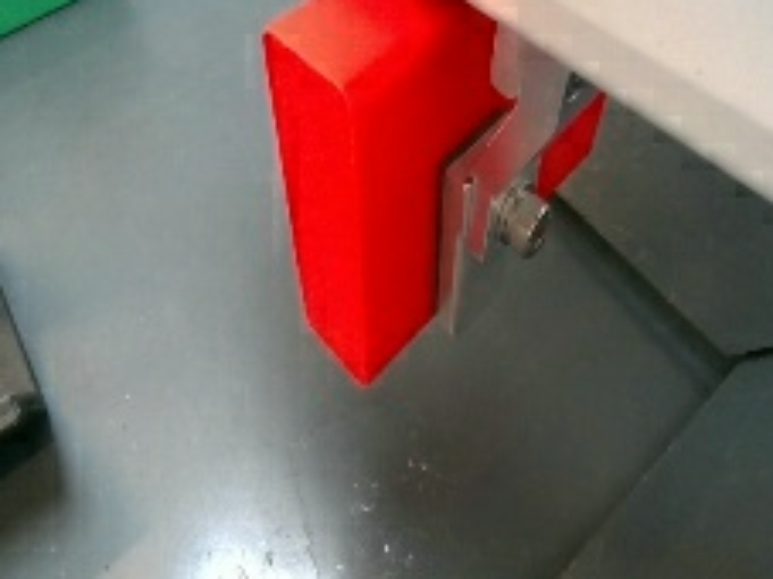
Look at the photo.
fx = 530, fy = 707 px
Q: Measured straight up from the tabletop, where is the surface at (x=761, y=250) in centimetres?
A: Its height is 3.2 centimetres.
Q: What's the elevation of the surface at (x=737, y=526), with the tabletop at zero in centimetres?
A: It's 3.4 centimetres up.
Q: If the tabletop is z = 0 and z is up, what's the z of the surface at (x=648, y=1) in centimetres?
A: It's 13.3 centimetres up.
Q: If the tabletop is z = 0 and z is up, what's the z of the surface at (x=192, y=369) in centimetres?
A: It's 0.0 centimetres up.
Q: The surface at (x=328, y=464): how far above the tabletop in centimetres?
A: It's 0.0 centimetres up.
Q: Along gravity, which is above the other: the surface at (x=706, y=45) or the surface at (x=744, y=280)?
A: It's the surface at (x=706, y=45).
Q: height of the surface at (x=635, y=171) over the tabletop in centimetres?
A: Its height is 2.6 centimetres.
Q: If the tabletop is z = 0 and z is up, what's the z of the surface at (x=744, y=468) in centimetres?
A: Its height is 2.8 centimetres.
